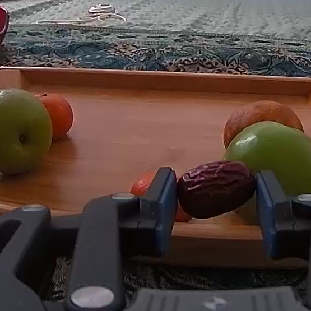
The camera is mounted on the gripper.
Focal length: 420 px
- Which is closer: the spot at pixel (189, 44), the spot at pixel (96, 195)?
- the spot at pixel (96, 195)
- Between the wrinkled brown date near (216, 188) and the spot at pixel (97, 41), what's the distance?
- 22.7 inches
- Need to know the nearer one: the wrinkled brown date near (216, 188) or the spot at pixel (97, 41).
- the wrinkled brown date near (216, 188)
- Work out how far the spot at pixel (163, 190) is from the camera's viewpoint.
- 4.7 inches
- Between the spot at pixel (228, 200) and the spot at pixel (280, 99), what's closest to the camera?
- the spot at pixel (228, 200)
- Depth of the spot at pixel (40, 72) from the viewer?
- 17.4 inches
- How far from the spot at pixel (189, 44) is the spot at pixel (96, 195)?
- 16.1 inches
